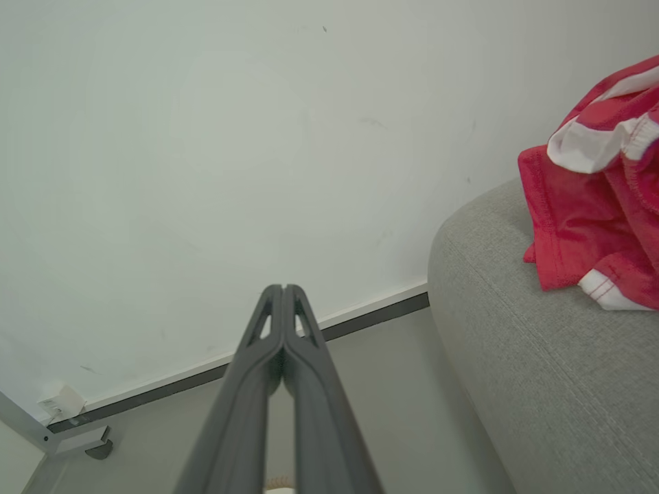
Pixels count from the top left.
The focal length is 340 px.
### Does the camera see point x=152, y=269 at a greater distance than point x=564, y=29?
Yep

### When you look at this photo, can you tell me which of the two, point x=119, y=137 or point x=636, y=121, is positioned farther away from the camera that took it?
point x=119, y=137

### What depth would a depth sensor at the camera report for point x=287, y=24 (centimetres)? Digits only.
53.4

